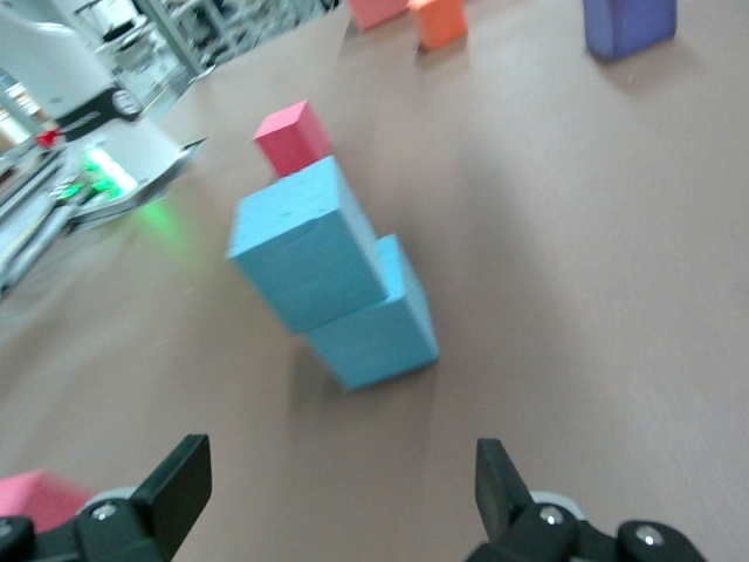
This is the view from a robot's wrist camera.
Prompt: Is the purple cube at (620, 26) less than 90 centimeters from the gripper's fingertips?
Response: Yep.

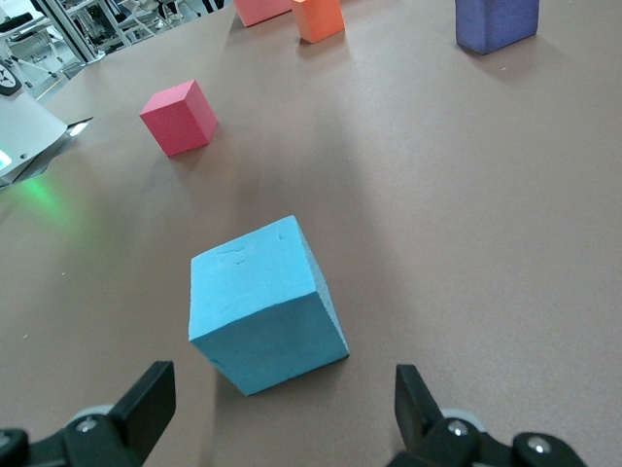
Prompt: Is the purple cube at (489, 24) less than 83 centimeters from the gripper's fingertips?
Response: Yep.

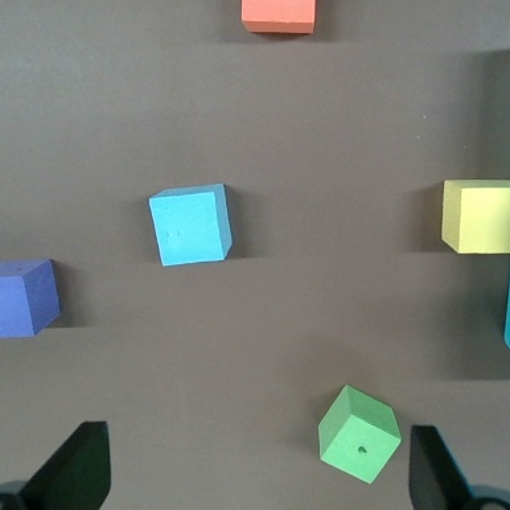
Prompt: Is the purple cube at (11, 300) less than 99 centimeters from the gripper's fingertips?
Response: Yep.

